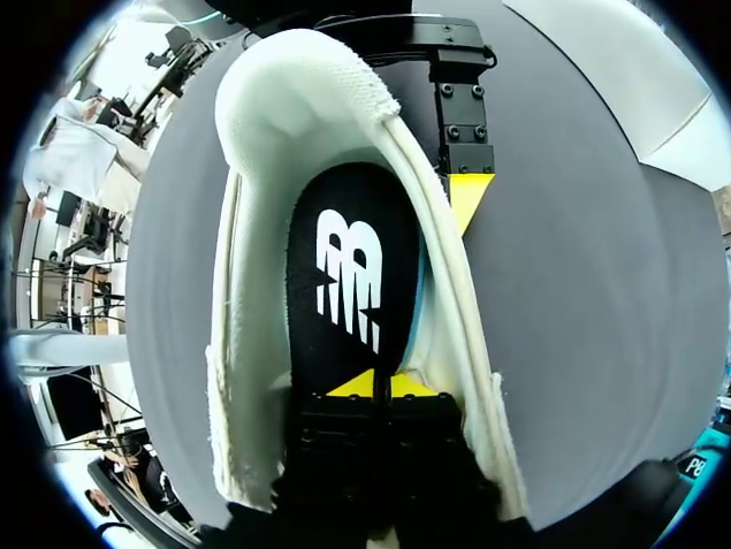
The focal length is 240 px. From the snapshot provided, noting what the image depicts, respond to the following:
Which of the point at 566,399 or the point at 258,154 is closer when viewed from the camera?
the point at 258,154

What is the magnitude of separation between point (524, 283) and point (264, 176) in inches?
5.40

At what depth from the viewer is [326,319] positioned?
11.1 centimetres

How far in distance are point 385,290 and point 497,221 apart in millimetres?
81

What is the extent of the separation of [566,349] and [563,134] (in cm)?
16.0

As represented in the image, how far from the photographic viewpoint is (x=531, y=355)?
0.109 metres

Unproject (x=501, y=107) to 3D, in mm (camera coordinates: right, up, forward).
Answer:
(100, 130, 130)

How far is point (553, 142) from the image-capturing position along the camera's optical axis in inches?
4.62

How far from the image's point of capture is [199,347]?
0.172 meters

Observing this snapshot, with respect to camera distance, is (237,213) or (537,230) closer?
(237,213)

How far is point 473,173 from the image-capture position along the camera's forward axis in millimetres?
86

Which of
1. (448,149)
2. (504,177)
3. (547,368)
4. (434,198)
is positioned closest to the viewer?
(434,198)

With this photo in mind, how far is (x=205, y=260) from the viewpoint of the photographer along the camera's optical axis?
18.0 centimetres

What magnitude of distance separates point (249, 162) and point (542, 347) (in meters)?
0.165

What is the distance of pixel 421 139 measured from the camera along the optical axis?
0.143 m

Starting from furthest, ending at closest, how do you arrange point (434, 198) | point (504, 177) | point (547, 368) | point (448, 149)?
1. point (504, 177)
2. point (547, 368)
3. point (448, 149)
4. point (434, 198)

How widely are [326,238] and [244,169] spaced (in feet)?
0.161

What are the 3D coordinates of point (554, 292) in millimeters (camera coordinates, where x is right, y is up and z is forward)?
(110, -10, 110)

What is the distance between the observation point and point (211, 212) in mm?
186

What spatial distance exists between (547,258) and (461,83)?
0.107 metres

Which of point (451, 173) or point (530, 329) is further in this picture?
point (530, 329)

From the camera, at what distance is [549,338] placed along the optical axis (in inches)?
4.22

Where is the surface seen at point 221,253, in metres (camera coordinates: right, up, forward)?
(-0.048, 0.007, 0.070)
